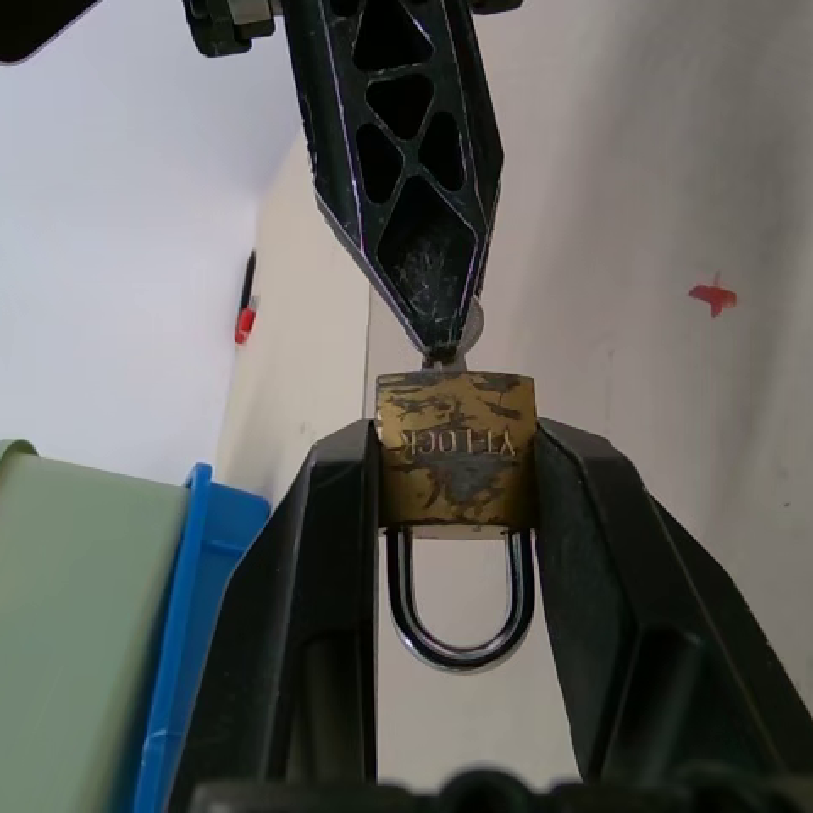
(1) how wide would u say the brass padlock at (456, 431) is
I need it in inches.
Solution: 0.8 inches
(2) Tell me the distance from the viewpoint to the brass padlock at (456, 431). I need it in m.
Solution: 0.092 metres
